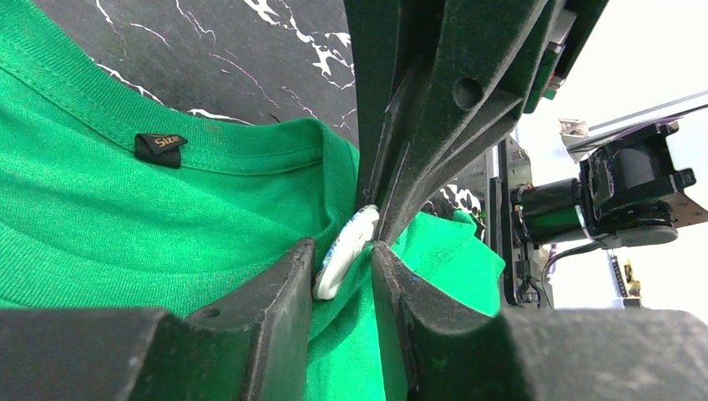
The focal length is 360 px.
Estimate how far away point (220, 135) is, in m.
0.16
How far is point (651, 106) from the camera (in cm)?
59.7
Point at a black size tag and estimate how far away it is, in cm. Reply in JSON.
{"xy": [159, 148], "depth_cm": 13.7}
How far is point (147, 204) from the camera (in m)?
0.13
